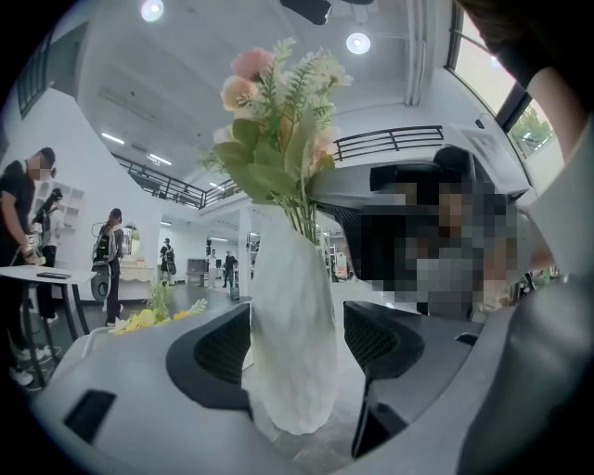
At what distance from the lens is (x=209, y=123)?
3214 millimetres

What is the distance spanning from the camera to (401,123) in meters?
2.419

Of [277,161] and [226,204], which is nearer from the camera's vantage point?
[277,161]

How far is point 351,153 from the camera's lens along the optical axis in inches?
107.06

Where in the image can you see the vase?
(292, 343)

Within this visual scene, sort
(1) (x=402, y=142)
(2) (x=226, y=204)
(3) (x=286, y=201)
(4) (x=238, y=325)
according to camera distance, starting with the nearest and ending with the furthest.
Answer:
(4) (x=238, y=325), (3) (x=286, y=201), (1) (x=402, y=142), (2) (x=226, y=204)

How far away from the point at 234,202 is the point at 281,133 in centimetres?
408.1

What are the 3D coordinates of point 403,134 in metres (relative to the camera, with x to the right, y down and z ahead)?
(2.404, -2.355, 2.315)

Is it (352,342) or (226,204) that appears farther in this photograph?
(226,204)

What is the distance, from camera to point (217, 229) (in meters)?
5.137

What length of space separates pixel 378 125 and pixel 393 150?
999 millimetres

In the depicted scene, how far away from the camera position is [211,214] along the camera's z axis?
4.032m

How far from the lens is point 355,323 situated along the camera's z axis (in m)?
0.068

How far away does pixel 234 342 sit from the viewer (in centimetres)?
6.1

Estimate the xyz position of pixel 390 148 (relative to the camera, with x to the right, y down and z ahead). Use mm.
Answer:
(1950, -1864, 2359)

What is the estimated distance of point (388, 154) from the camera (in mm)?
2290

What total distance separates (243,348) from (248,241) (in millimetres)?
3417

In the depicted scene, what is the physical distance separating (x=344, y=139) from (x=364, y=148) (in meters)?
0.557
